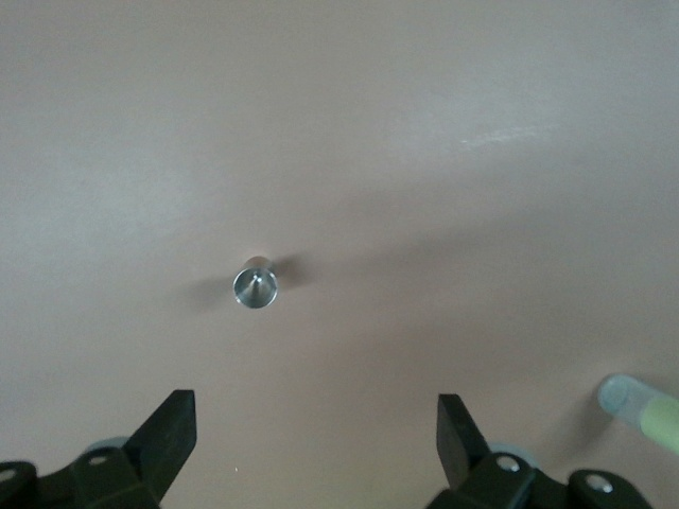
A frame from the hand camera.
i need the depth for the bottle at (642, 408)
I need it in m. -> 0.630 m
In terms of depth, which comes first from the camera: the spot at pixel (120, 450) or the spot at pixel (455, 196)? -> the spot at pixel (120, 450)
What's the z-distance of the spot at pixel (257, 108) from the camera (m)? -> 0.542 m
